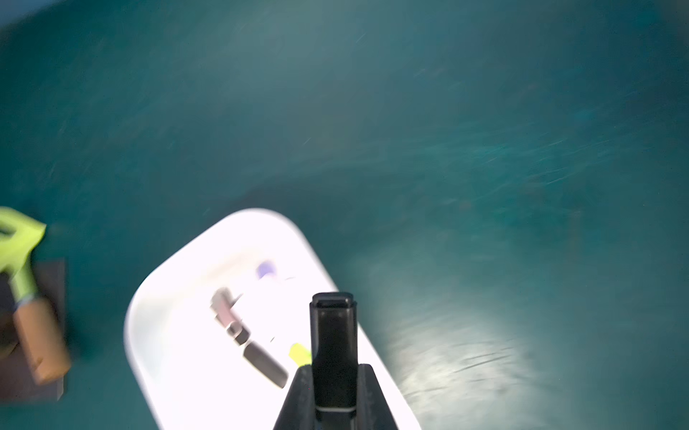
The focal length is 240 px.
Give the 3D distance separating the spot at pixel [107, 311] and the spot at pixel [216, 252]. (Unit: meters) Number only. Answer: 0.163
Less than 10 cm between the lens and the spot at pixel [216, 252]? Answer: Nope.
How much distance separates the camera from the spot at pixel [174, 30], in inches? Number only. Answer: 11.8
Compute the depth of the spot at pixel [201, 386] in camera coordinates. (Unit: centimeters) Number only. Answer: 22.5
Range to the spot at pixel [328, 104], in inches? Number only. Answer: 10.6
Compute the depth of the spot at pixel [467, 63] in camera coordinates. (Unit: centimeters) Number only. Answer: 25.8
